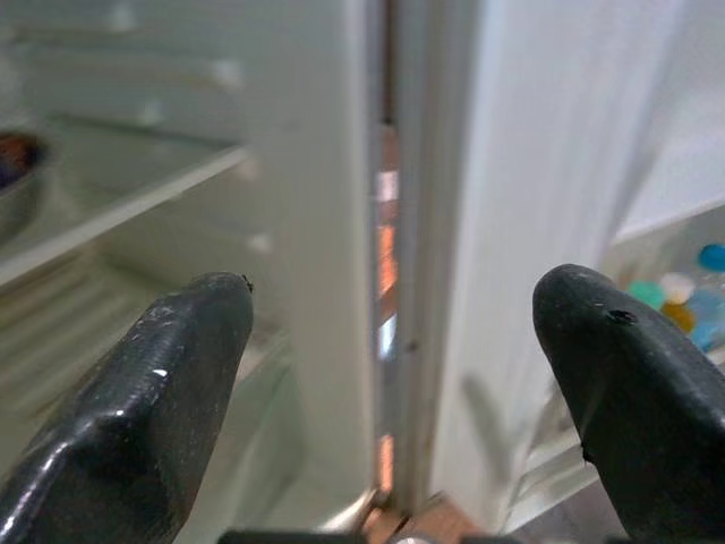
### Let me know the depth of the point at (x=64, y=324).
15.8 inches.

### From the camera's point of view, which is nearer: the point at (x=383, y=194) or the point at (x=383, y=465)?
The point at (x=383, y=194).

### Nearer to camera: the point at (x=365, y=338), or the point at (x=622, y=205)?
The point at (x=622, y=205).

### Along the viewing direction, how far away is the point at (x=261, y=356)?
15.8 inches.

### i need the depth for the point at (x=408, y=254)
12.4 inches.

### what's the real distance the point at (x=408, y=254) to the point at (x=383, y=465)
10.9 inches.

